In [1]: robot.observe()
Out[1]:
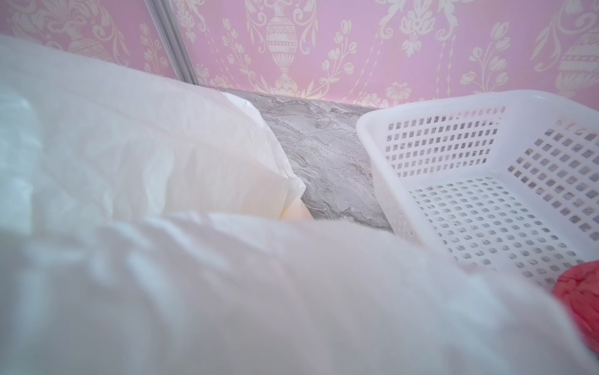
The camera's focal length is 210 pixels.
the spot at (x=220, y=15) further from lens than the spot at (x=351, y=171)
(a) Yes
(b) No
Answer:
a
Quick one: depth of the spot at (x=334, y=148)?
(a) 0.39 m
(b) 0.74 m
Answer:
a
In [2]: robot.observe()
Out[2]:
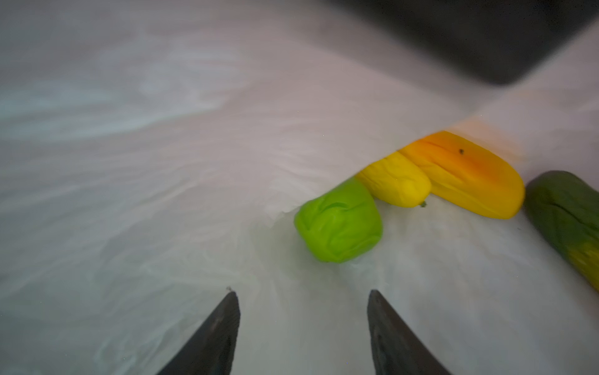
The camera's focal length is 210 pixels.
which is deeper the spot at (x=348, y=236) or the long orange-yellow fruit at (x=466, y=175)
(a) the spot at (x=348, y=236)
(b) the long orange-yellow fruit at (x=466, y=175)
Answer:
b
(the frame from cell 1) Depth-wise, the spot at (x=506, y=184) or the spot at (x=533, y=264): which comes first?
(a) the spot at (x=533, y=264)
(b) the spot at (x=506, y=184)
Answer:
a
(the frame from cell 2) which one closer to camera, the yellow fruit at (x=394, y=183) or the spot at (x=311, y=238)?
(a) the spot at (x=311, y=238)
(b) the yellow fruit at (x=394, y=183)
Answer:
a
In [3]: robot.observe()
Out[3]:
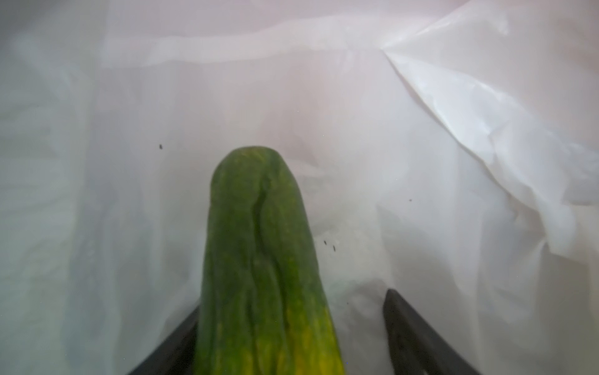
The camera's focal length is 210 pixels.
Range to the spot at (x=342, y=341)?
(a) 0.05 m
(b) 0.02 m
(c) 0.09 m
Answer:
c
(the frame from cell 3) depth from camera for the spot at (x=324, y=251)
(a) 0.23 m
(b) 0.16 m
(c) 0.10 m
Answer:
c
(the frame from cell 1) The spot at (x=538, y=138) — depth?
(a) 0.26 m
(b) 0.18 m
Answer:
a
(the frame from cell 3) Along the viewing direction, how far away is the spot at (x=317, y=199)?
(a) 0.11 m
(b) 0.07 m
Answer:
a
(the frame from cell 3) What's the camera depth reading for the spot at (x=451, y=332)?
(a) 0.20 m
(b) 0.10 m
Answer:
b
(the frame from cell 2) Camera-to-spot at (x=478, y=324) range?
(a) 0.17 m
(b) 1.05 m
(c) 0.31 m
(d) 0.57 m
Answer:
a
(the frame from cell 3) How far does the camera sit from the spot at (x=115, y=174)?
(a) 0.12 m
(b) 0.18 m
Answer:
a
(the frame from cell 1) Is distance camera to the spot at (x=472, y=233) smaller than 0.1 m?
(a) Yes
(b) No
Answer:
b
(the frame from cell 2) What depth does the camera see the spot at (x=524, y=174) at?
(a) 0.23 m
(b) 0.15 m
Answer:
a
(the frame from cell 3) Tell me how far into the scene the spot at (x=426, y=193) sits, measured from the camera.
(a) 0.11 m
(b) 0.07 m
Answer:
a
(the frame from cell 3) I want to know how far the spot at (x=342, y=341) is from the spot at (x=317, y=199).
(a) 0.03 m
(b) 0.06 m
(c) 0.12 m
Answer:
b
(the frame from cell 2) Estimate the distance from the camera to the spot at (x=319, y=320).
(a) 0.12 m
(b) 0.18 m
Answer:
b
